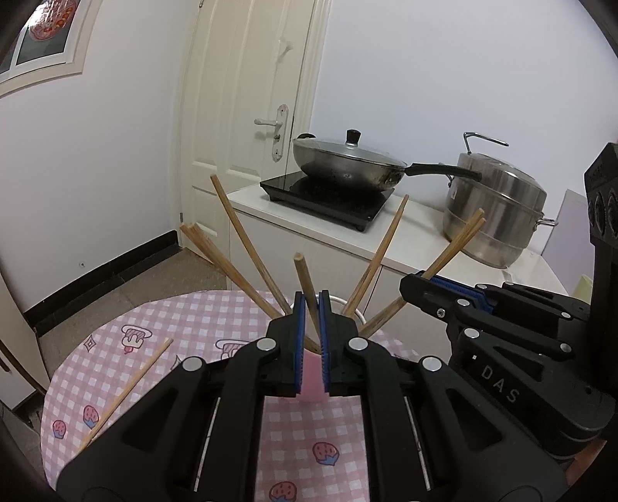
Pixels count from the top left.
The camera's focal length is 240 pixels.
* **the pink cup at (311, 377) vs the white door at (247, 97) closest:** the pink cup
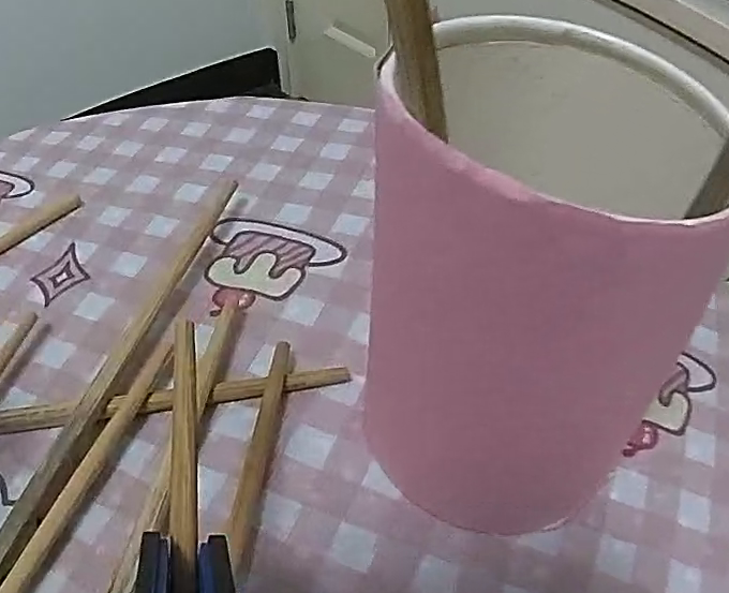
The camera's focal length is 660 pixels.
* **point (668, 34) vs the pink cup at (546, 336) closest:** the pink cup at (546, 336)
